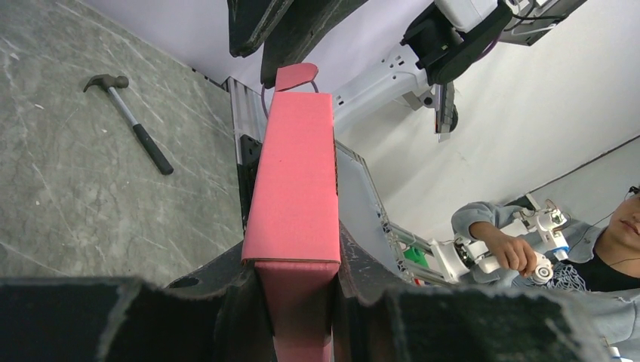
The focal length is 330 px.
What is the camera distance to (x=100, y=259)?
1.074 ft

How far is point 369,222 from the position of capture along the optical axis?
0.89 meters

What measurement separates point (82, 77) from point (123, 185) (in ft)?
0.57

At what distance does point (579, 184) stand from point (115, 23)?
2.70 meters

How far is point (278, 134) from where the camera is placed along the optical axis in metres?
0.12

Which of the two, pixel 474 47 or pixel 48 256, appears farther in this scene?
pixel 474 47

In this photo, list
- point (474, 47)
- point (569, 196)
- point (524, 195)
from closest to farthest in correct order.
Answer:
1. point (474, 47)
2. point (569, 196)
3. point (524, 195)

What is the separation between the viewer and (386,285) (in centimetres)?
7.4

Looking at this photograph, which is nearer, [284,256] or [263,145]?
[284,256]

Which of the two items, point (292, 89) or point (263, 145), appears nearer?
point (263, 145)

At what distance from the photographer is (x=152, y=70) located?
56.2cm

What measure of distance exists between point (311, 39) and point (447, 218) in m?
2.28

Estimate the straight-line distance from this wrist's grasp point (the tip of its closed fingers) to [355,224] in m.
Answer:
0.68

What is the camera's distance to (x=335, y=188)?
99mm

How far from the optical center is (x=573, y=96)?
1486mm

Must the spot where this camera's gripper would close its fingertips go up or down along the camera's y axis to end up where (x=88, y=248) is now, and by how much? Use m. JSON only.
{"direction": "down", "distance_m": 0.049}

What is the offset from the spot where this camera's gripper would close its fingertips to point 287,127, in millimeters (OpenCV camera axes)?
(-6, -38, -31)

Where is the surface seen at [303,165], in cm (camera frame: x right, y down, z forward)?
(-0.5, -0.6, 10.5)

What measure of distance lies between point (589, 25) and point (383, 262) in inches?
45.52

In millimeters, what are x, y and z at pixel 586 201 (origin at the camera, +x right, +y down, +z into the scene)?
(1785, 125, 2154)

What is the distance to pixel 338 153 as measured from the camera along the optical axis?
1.02m

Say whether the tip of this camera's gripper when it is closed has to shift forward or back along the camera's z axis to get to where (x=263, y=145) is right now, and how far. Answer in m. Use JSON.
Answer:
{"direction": "back", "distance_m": 0.038}

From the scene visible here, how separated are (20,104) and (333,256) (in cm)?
44.3

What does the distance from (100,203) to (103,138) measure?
9.8cm

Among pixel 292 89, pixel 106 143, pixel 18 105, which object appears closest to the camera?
pixel 292 89

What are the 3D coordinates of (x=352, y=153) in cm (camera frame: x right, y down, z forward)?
(11.6, -10.2, 112.8)

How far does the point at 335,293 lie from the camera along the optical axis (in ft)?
0.30
